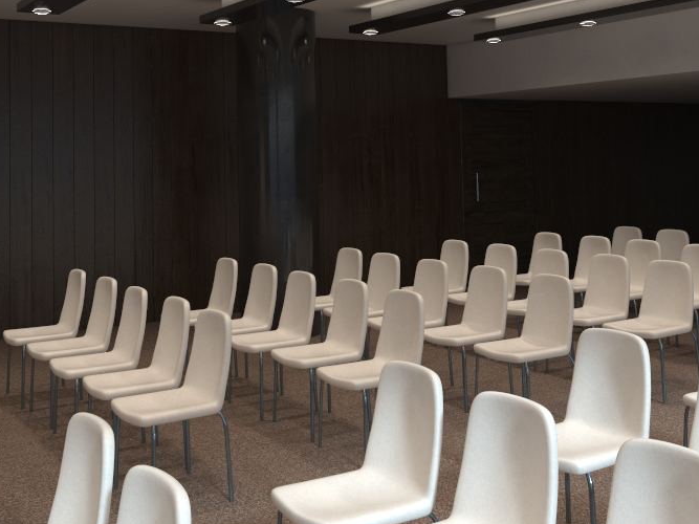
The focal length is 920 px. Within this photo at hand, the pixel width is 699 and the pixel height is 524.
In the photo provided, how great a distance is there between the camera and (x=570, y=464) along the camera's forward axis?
3.84 meters

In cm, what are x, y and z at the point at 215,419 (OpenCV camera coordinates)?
(-88, 101, 622)

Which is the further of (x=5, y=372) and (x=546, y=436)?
(x=5, y=372)

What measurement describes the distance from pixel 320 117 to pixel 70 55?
3075 mm

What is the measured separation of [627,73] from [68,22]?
19.0 ft

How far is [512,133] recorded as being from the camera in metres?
12.6

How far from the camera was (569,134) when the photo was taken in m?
13.1

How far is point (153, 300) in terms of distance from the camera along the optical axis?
32.5 ft

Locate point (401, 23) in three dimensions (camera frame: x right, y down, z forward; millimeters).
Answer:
(489, -2177, 8251)

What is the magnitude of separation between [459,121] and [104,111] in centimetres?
481

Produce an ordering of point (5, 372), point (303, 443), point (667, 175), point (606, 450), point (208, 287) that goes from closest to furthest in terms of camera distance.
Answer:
point (606, 450) → point (303, 443) → point (5, 372) → point (208, 287) → point (667, 175)

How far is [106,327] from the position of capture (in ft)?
20.9

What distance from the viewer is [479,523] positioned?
3.20 meters

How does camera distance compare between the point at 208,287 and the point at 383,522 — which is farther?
the point at 208,287

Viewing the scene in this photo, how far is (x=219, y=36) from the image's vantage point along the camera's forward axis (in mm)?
10039

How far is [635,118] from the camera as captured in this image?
13.9 m

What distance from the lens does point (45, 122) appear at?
908 cm

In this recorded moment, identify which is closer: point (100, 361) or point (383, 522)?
point (383, 522)

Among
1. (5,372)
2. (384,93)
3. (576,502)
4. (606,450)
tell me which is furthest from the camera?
(384,93)

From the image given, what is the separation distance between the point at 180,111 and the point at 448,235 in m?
4.01

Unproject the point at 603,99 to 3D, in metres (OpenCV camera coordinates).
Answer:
(3.57, -2.29, 12.90)

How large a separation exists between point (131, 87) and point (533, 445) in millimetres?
7488

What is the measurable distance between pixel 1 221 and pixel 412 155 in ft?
16.7
